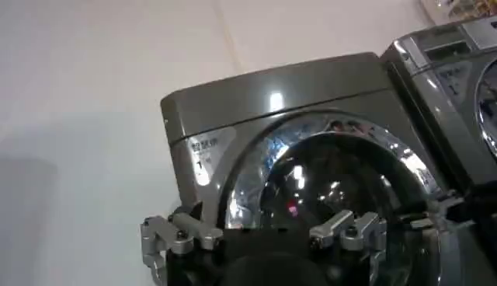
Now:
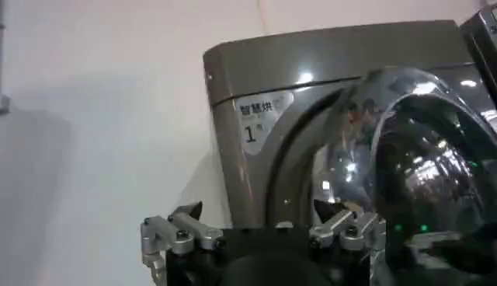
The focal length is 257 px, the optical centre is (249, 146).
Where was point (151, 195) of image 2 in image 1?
[134, 225]
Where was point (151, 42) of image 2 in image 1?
[127, 80]
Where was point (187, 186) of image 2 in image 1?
[169, 213]
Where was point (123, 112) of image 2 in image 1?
[103, 148]
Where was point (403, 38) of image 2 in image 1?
[330, 71]
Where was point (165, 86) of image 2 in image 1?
[142, 121]
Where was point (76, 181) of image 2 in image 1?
[61, 219]
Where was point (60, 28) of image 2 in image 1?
[40, 75]
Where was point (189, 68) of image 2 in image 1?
hidden
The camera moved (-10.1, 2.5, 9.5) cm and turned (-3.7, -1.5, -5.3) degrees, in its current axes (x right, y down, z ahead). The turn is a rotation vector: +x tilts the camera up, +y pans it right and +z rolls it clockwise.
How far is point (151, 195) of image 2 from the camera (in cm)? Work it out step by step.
Same point in image 1: (134, 225)
Lens distortion: small
Corrected for the turn = (134, 225) rotated by (3.7, 1.5, 5.3) degrees = (138, 196)
Shift in x = 138 - 151 = -13 px
Pixels from centre = 138 - 249 = -111 px
Depth = (focal length * move right - pixels from centre * move ahead) / shift = (257 * (-10.1) - (-111) * 9.5) / (-13) = (-2595.7 - (-1054.5)) / (-13) = -1541.2 / (-13) = 118.6 cm
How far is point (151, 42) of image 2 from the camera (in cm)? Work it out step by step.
Same point in image 1: (127, 80)
Lens distortion: small
Corrected for the turn = (127, 80) rotated by (3.7, 1.5, 5.3) degrees = (140, 52)
Shift in x = 140 - 151 = -11 px
Pixels from centre = 140 - 249 = -109 px
Depth = (focal length * move right - pixels from centre * move ahead) / shift = (257 * (-10.1) - (-109) * 9.5) / (-11) = (-2595.7 - (-1035.5)) / (-11) = -1560.2 / (-11) = 141.8 cm
